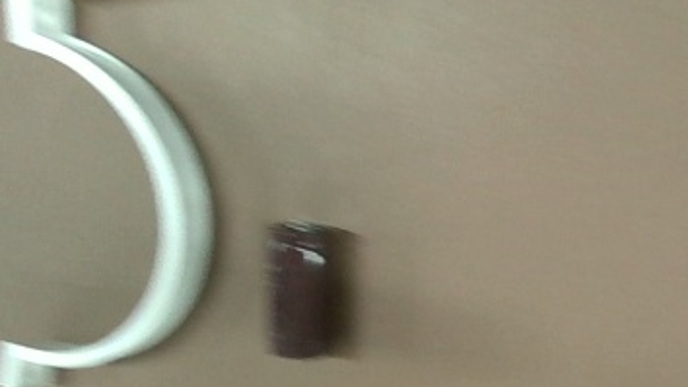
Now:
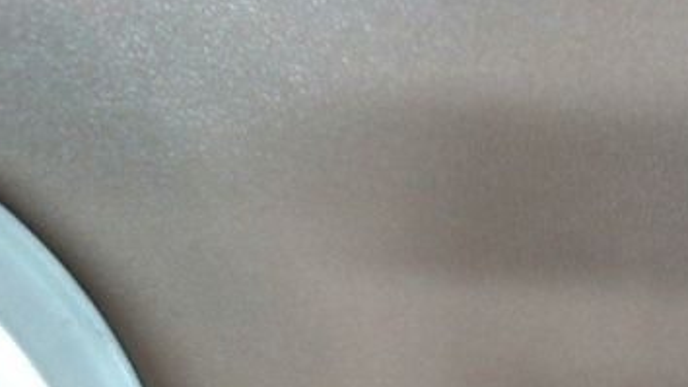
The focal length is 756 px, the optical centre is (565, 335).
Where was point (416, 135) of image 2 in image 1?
[307, 97]
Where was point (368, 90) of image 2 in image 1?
[292, 79]
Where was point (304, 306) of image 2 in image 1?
[262, 159]
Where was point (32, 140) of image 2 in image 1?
[180, 86]
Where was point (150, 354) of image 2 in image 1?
[207, 171]
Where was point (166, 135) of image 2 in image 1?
[223, 88]
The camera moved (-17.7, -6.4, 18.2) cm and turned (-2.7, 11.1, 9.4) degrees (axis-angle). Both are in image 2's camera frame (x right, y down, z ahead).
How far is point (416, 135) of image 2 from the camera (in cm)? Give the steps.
In image 1: (307, 97)
Lens distortion: small
Corrected for the turn = (307, 97) rotated by (2.7, -11.1, -9.4) degrees = (80, 95)
Shift in x = 80 - 416 = -336 px
Pixels from centre = 80 - 565 = -485 px
Depth = (focal length · move right - pixels from centre · move ahead) / shift = (756 · (-17.7) - (-485) · 18.2) / (-336) = (-13381.2 - (-8827)) / (-336) = -4554.2 / (-336) = 13.6 cm
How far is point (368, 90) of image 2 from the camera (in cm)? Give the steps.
In image 1: (292, 79)
Lens distortion: small
Corrected for the turn = (292, 79) rotated by (2.7, -11.1, -9.4) degrees = (57, 77)
Shift in x = 57 - 368 = -311 px
Pixels from centre = 57 - 565 = -508 px
Depth = (focal length · move right - pixels from centre · move ahead) / shift = (756 · (-17.7) - (-508) · 18.2) / (-311) = (-13381.2 - (-9245.6)) / (-311) = -4135.6 / (-311) = 13.3 cm
